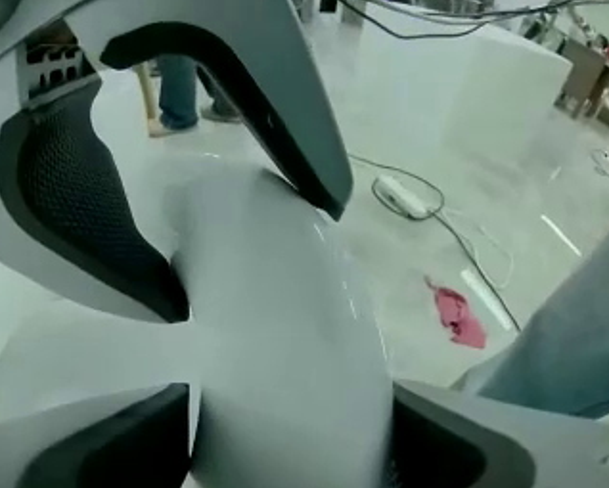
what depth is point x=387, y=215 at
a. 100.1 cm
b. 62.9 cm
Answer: a
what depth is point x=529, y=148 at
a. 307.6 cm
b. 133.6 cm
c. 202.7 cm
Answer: b
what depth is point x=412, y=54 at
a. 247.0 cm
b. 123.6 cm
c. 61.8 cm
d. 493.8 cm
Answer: b
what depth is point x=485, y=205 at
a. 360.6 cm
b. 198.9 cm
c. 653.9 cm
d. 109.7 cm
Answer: d
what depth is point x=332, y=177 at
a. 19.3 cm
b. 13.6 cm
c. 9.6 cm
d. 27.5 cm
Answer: c
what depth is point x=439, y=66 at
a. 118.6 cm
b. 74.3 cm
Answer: a
